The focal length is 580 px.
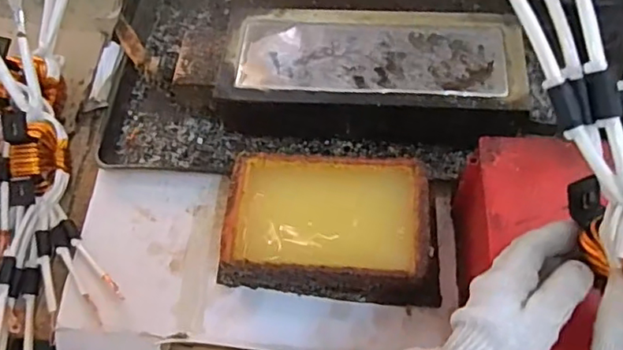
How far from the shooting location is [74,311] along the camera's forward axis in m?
0.608

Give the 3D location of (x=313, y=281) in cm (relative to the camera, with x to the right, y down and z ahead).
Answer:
(0.2, 10.7, 58.5)

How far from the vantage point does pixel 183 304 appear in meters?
0.609

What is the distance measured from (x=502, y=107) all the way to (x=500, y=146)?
7.2 centimetres

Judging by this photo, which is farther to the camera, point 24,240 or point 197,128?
point 197,128

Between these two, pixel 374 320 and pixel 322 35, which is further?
pixel 322 35

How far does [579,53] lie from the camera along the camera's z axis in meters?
0.382

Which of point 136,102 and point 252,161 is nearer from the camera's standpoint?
point 252,161

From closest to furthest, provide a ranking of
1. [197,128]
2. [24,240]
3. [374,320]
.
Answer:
1. [374,320]
2. [24,240]
3. [197,128]

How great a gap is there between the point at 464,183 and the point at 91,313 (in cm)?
40.4

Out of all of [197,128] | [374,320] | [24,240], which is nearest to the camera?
[374,320]

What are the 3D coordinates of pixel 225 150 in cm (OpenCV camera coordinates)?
(-10.3, -2.9, 70.2)

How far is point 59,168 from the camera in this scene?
2.242ft

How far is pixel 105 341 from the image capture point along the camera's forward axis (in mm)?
600

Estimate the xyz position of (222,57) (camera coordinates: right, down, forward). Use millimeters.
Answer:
(-103, -137, 679)

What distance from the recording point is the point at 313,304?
0.613m

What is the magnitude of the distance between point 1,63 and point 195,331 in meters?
0.380

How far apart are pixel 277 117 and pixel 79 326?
1.041 ft

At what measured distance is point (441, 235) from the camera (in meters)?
0.637

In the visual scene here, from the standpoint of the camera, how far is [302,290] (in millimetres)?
596

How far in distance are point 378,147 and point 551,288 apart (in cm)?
31.3

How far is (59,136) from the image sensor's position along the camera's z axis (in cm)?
69.1

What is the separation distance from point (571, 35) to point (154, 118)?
50.8cm
